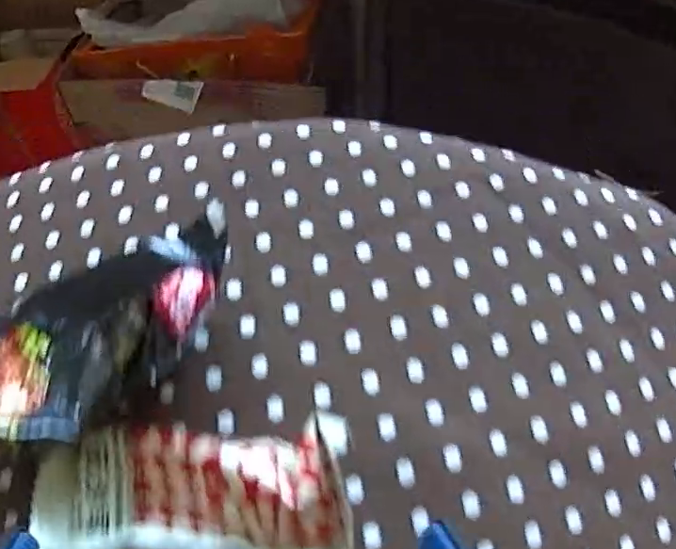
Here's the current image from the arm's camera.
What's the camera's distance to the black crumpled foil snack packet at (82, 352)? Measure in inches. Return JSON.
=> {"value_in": 4.8}
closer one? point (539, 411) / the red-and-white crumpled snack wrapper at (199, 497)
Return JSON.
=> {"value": "red-and-white crumpled snack wrapper at (199, 497)"}
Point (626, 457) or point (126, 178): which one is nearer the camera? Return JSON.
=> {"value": "point (626, 457)"}
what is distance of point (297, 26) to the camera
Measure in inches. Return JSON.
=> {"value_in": 29.0}
